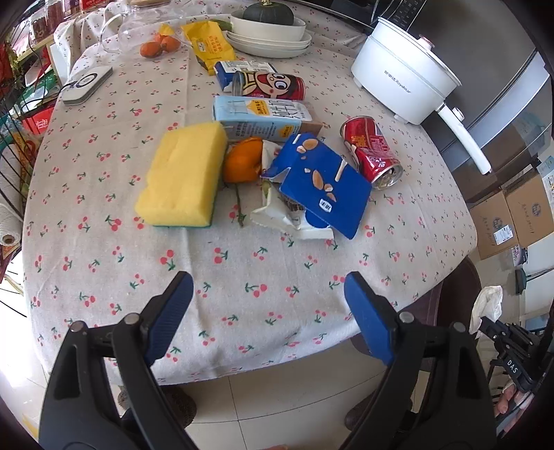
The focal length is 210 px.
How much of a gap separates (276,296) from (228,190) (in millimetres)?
106

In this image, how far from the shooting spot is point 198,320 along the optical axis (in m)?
0.145

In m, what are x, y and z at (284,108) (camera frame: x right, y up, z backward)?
(0.018, 0.121, -0.213)

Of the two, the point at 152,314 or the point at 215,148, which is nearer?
the point at 152,314

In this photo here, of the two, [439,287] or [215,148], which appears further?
[439,287]

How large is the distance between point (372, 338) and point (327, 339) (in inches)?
5.12

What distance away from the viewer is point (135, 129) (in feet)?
0.646

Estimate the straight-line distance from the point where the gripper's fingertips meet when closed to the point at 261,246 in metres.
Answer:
0.056

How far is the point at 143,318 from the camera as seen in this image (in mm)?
68

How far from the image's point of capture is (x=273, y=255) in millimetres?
184

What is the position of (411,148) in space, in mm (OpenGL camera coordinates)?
(271, 132, -322)

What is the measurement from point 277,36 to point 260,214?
1.079 ft

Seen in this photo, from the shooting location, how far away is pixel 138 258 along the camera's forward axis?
15.2cm

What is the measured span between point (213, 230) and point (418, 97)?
0.441 meters

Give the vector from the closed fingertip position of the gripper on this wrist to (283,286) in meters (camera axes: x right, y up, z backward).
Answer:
(0.014, -0.023, -0.045)

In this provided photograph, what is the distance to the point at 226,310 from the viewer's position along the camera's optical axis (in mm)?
156

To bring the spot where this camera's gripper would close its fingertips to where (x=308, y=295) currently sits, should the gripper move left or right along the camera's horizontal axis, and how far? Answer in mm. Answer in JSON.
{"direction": "right", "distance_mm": 36}

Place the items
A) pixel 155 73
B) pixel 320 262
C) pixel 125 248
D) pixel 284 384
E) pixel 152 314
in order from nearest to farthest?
pixel 152 314, pixel 125 248, pixel 320 262, pixel 155 73, pixel 284 384

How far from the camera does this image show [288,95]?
231mm

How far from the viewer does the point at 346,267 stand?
0.196 meters

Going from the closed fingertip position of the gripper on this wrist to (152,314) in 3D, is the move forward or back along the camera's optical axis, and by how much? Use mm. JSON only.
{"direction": "back", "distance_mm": 60}

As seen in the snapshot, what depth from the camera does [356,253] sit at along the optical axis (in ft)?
0.652

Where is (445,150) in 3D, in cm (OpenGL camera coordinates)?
(52.9, 20.2, -44.8)

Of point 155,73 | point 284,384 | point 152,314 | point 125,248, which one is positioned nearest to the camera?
point 152,314

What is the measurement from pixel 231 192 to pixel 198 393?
463 mm

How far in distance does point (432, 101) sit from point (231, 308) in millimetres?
504

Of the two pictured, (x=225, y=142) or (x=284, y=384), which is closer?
(x=225, y=142)
